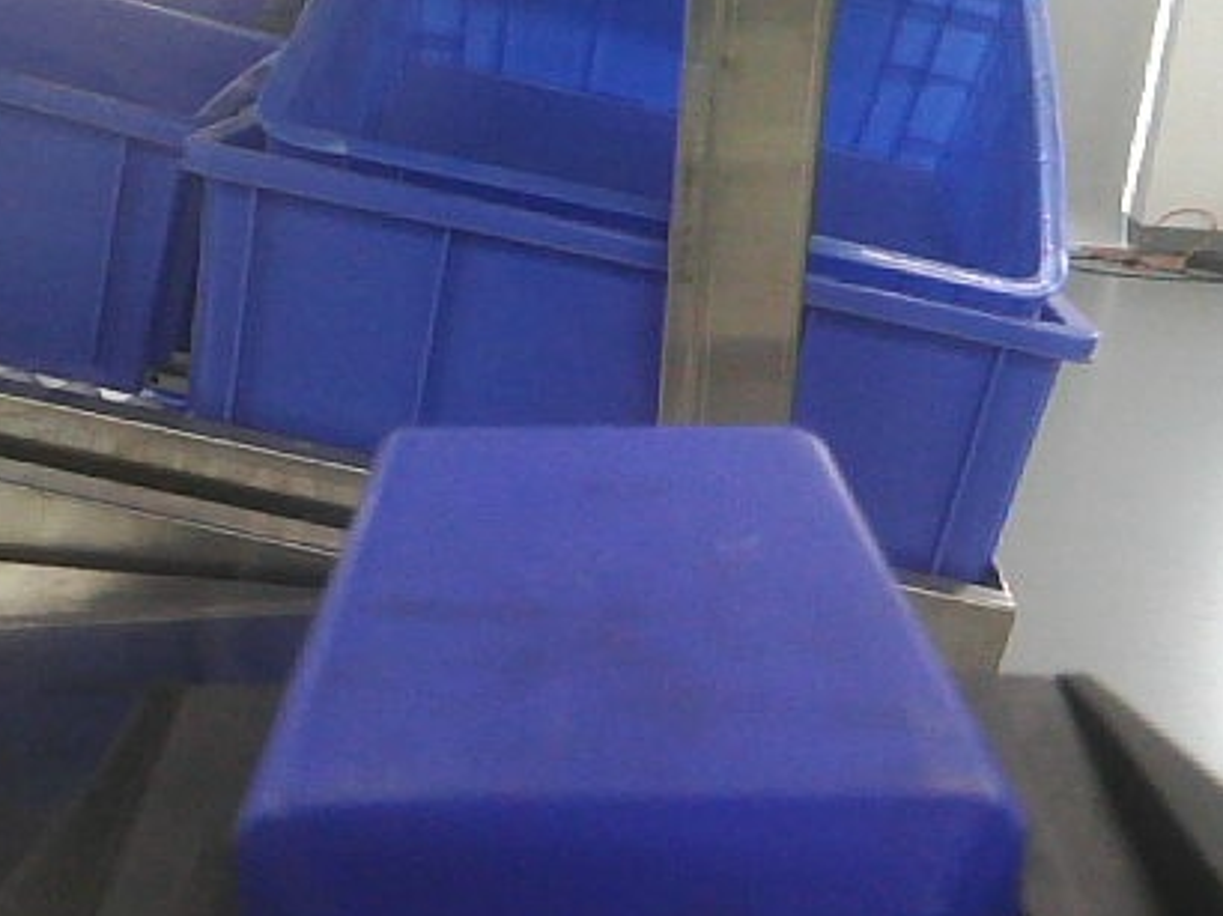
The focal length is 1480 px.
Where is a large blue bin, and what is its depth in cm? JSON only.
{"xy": [630, 842], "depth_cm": 7.2}
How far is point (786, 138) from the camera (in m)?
0.655
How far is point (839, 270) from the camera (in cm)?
74.9
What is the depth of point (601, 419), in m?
0.785
